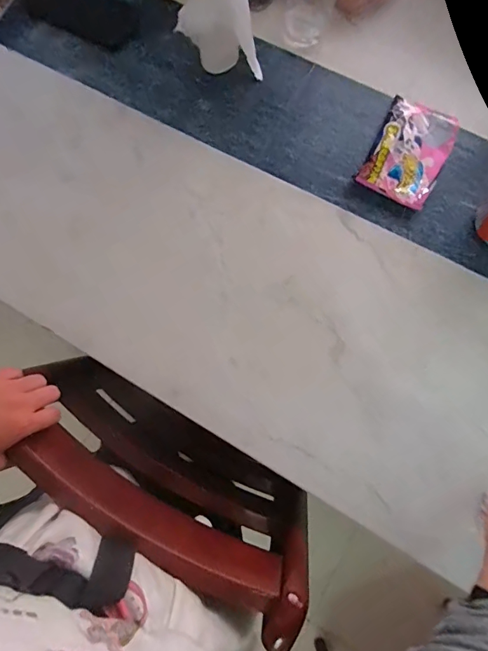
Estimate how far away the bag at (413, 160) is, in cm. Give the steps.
Edges: (432, 109), (387, 198)
True size ≈ 13.7 cm
Size in the image = √((432 - 387)² + (198 - 109)²) = 100 px
Focal length ≈ 420 px
Depth = focal length · true size / size in the image = 420 · 13.7 / 100 = 57.5 cm
